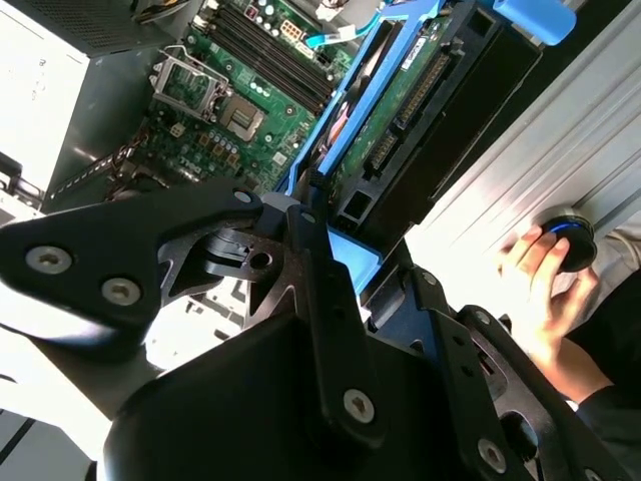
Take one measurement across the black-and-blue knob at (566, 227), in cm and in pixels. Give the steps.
Actual span ≈ 7.5 cm
Edge pixels: (556, 206), (586, 266)
Apparent span = √((586 - 556)² + (266 - 206)²) = 67 px
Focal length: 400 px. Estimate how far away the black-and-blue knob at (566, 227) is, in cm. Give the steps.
Depth = focal length · actual span / apparent span = 400 · 7.5 / 67 = 44.8 cm
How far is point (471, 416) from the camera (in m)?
0.076
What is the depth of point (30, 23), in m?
0.268
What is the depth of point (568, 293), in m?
0.473
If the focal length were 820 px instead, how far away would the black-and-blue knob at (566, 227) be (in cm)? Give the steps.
Depth = focal length · actual span / apparent span = 820 · 7.5 / 67 = 91.8 cm
